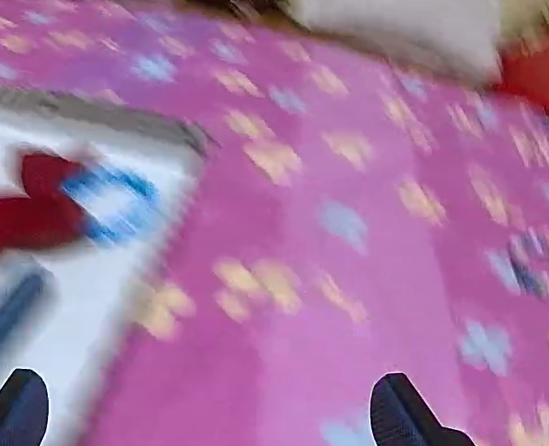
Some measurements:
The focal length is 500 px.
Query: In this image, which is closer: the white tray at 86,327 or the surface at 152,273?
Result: Should be the white tray at 86,327.
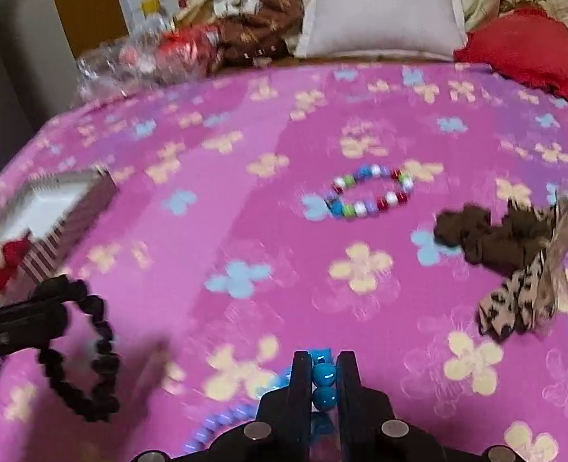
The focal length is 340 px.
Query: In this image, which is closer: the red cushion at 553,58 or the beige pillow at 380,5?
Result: Should be the red cushion.
